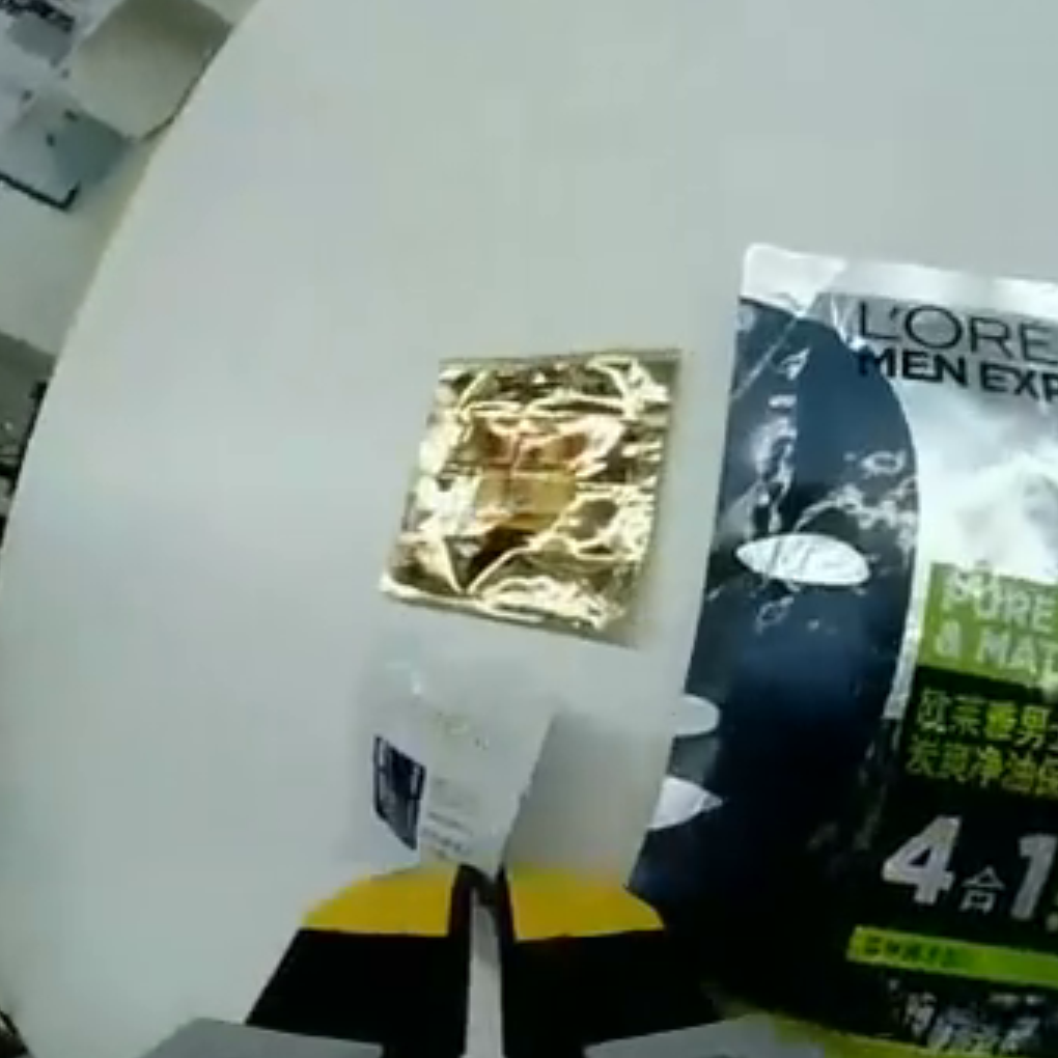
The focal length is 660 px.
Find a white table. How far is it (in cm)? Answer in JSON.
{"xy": [259, 247], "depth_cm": 24.3}
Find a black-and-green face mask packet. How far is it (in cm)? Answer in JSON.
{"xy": [1006, 745], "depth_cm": 8.4}
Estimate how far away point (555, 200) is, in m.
0.166
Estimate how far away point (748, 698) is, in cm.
11.3
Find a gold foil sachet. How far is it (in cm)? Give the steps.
Pixel: (539, 486)
Endpoints: (505, 619), (555, 356)
Size in pixels = √((555 - 505)² + (619 - 356)²) = 268 px
Actual size ≈ 6.5 cm
Distance from the camera = focal length × actual size / size in pixels = 660 × 6.5 / 268 = 16.0 cm
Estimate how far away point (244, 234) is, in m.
0.254
